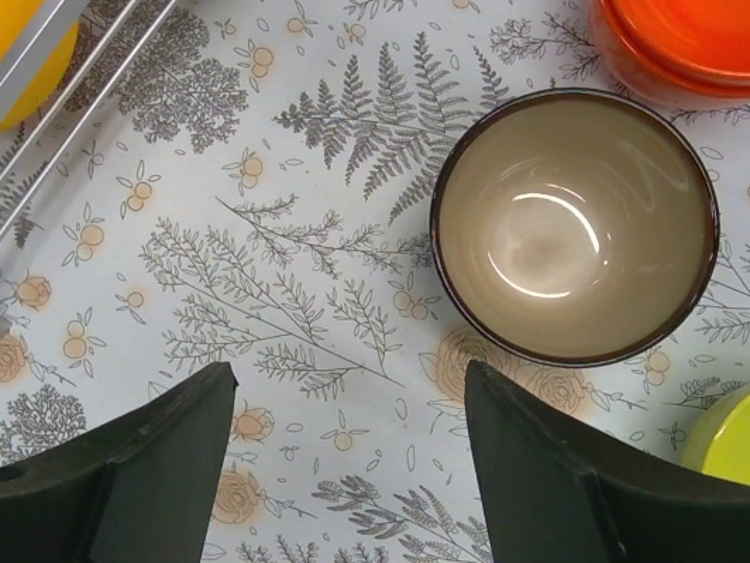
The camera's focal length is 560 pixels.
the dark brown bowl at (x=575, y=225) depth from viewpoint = 27.1 centimetres
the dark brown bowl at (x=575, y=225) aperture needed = 11.1 centimetres
